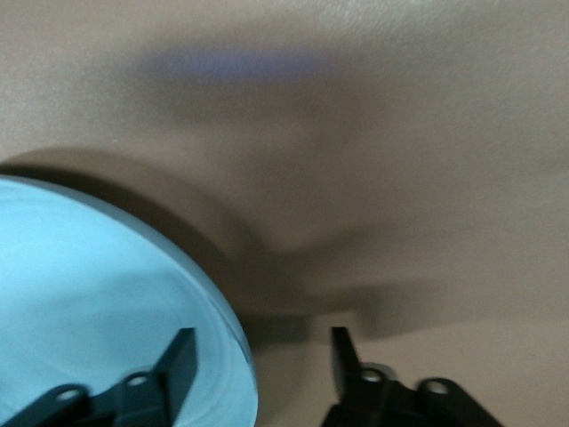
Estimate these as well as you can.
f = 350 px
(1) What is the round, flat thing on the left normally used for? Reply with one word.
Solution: Serving
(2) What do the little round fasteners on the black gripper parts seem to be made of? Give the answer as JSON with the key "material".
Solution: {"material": "metal"}
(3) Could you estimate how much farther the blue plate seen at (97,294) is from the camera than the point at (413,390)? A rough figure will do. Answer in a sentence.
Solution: The depth gap between the point at (413,390) and the farther blue plate seen at (97,294) is 0.05 metres.
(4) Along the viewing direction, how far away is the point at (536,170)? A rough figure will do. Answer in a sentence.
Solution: The image puts the point at (536,170) at a depth of 0.13 metres.
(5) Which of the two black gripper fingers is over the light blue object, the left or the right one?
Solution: The left one
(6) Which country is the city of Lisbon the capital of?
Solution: Lisbon is the capital of Portugal.
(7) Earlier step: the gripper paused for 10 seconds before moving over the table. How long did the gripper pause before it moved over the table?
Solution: 10 seconds
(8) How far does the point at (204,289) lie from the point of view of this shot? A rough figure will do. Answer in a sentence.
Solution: Along the camera's viewing axis, the point at (204,289) is 0.14 metres out.
